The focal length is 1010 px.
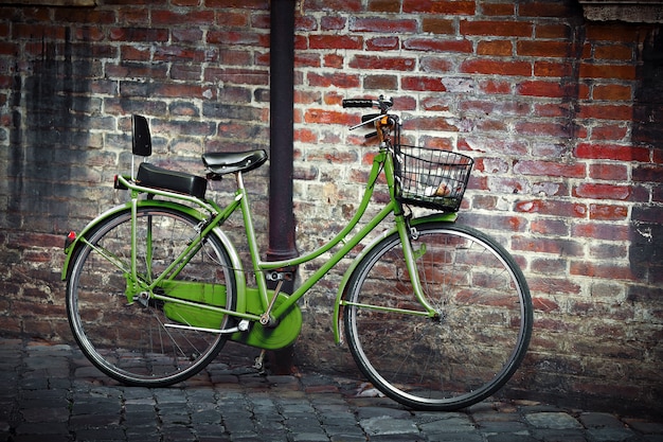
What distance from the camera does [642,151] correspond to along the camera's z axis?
15.8 ft

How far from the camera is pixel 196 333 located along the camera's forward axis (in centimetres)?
551

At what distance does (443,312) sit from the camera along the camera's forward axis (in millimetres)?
4859

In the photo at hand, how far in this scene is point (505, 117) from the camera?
4.99 meters

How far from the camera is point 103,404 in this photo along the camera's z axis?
4793 millimetres

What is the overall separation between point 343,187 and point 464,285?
0.81 meters

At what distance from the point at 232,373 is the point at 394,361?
0.87 meters

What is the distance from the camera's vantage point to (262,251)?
5.45 metres

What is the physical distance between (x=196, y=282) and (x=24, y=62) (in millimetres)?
1645

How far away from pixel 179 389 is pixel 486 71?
2211 millimetres

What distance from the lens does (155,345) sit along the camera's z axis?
18.5 feet

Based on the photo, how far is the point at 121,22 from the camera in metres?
5.48

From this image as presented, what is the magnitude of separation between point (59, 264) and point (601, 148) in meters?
3.05

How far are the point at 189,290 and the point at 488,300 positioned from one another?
152 centimetres

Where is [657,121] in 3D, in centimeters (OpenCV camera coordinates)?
(154, -47, 477)

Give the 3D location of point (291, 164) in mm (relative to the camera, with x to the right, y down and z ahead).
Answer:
(-209, -295, 5293)

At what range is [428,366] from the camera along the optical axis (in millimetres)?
5270

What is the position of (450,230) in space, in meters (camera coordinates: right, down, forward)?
(0.56, 0.04, 4.75)
